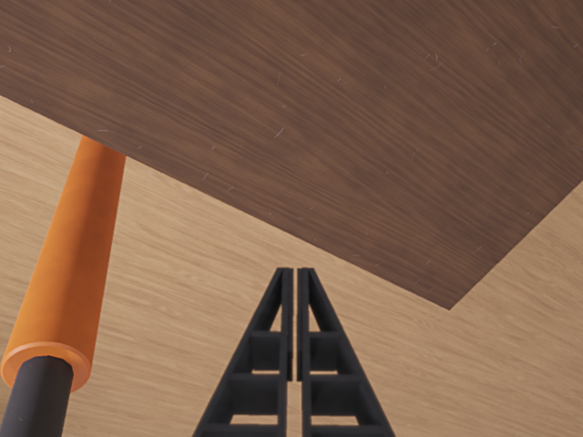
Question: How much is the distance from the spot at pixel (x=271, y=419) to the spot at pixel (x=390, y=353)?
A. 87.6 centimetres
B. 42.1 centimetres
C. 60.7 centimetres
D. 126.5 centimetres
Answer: C

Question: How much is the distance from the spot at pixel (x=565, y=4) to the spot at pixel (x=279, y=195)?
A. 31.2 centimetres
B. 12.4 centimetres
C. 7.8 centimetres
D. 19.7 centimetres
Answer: A

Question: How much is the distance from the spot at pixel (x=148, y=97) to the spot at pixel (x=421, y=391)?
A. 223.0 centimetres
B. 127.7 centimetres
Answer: A

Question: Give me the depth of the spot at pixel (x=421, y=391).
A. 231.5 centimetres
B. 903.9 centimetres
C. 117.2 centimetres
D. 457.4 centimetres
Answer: A

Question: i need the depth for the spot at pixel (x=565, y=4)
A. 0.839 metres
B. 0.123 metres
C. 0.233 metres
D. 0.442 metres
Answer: D

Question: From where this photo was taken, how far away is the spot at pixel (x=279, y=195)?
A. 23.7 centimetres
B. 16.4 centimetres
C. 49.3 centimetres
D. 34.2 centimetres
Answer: C

